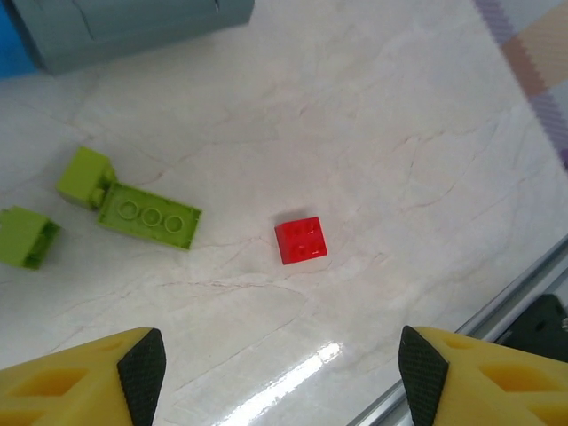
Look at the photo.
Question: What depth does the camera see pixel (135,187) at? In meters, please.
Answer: 0.237 meters

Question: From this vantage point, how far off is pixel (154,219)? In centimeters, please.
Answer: 24.2 centimeters

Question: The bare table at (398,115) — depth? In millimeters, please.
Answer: 353 millimeters

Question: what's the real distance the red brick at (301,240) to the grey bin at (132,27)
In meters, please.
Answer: 0.186 meters

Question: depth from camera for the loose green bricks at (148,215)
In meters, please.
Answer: 0.241 meters

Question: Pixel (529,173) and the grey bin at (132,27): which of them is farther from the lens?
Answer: Pixel (529,173)

